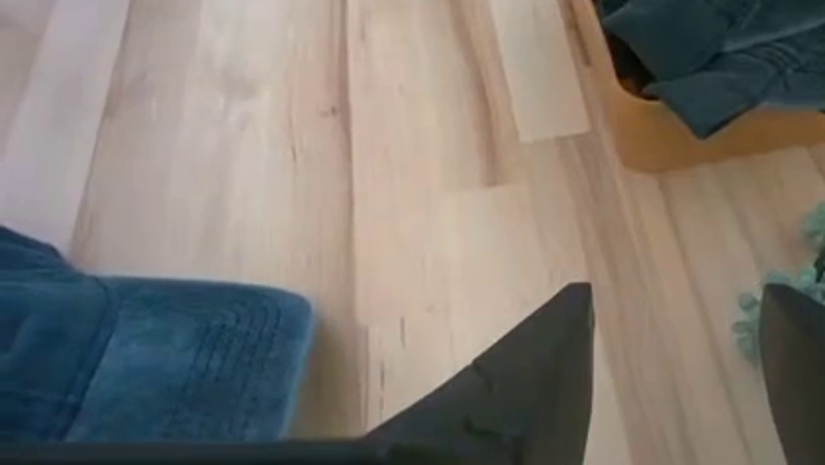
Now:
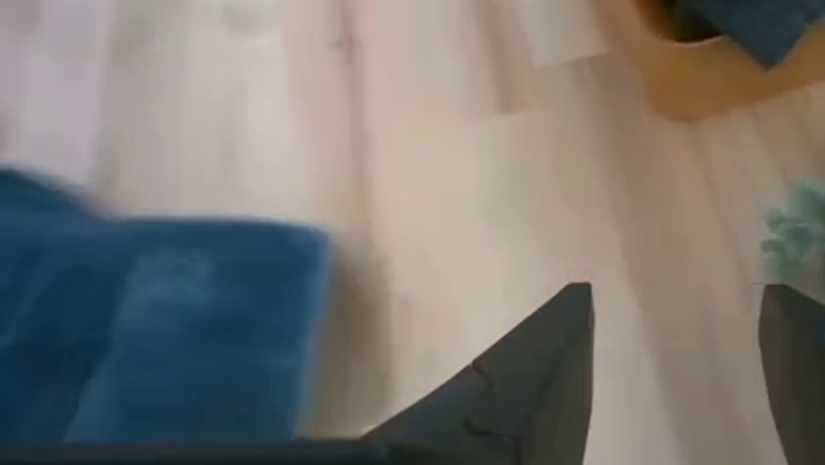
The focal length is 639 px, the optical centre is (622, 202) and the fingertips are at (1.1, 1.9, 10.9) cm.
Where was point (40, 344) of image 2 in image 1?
[8, 406]
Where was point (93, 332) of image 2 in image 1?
[65, 394]
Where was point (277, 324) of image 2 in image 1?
[257, 388]
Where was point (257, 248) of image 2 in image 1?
[238, 313]
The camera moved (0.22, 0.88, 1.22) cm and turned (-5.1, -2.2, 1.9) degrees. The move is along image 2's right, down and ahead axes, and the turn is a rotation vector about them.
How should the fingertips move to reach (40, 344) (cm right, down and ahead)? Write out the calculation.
Match in image 1: (8, 406)
Lens distortion: small
With the camera's turn undone = (8, 406) rotated by (5.1, 2.2, -1.9) degrees = (73, 358)
Parallax in x = 73 - 40 = 33 px
Pixels from centre = 73 - 622 = -549 px
Depth = (focal length * move right - pixels from centre * move ahead) / parallax = (639 * 0.22 - (-549) * 1.22) / 33 = (140.58 - (-669.78)) / 33 = 810.36 / 33 = 24.6 cm
Right of the camera: about -22.7 cm
Down from the camera: about 5.5 cm
Offset = (right, down, depth) - fingertips = (-22.7, 5.5, 24.6) - (1.1, 1.9, 10.9) = (-23.8, 3.6, 13.7) cm
Would the fingertips close on that exact spot? no
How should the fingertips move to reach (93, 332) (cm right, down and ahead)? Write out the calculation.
Match in image 1: (65, 394)
Lens distortion: small
With the camera's turn undone = (65, 394) rotated by (5.1, 2.2, -1.9) degrees = (124, 345)
Parallax in x = 124 - 93 = 31 px
Pixels from centre = 124 - 622 = -498 px
Depth = (focal length * move right - pixels from centre * move ahead) / parallax = (639 * 0.22 - (-498) * 1.22) / 31 = (140.58 - (-607.56)) / 31 = 748.14 / 31 = 24.1 cm
Right of the camera: about -20.2 cm
Down from the camera: about 5.0 cm
Offset = (right, down, depth) - fingertips = (-20.2, 5.0, 24.1) - (1.1, 1.9, 10.9) = (-21.3, 3.1, 13.2) cm
Would the fingertips close on that exact spot? no
